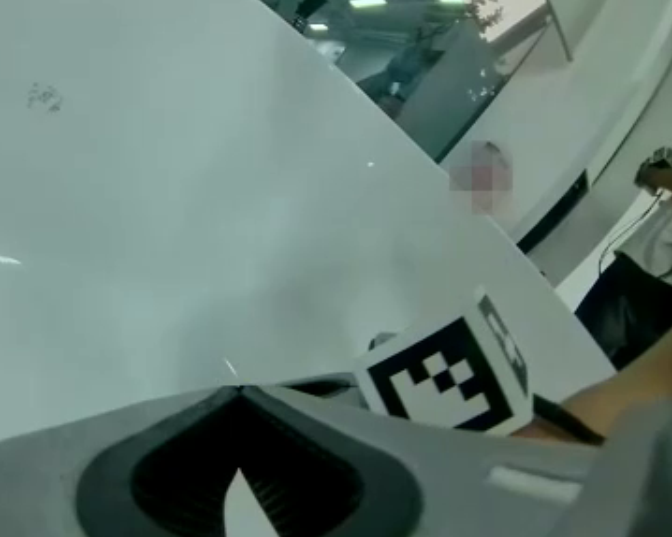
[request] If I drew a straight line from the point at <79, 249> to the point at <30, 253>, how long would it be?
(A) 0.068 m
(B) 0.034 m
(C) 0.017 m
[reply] A
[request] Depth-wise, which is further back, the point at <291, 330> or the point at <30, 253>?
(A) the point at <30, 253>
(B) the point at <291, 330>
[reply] B
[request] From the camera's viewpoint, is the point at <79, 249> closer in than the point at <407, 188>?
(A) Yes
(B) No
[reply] A
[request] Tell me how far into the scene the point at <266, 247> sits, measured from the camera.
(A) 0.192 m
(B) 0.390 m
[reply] B
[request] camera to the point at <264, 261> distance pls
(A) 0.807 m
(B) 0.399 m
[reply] B
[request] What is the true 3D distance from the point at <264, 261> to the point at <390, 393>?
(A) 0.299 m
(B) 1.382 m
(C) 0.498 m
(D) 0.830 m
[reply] A
